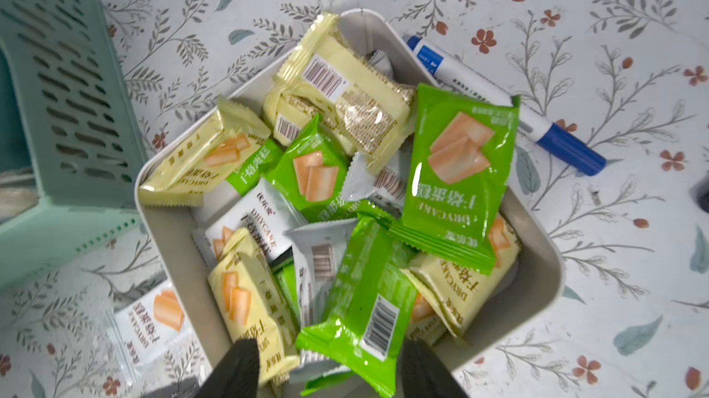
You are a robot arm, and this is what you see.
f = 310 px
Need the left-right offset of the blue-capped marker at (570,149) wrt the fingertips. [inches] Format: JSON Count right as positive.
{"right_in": 5.8}
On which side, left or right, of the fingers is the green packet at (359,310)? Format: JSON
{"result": "right"}
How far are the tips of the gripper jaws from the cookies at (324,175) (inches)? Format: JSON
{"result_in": 4.5}
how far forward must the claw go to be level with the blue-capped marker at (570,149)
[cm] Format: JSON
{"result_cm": 12.0}
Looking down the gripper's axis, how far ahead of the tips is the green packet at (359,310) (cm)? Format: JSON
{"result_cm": 5.0}
